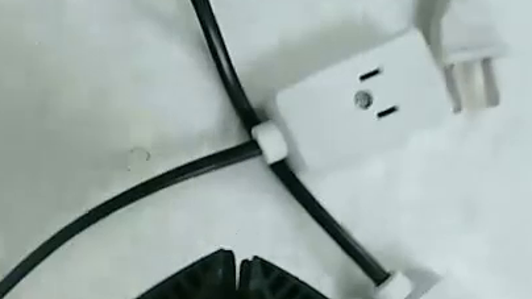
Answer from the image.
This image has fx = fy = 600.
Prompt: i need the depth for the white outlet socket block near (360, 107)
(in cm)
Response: around 17.9 centimeters

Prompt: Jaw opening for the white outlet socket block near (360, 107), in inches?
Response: around 1.1 inches

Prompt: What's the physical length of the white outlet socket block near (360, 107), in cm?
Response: around 5.1 centimeters

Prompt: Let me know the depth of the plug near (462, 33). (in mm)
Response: around 186 millimeters

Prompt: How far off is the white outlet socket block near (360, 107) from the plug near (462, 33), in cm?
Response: around 4.1 centimeters

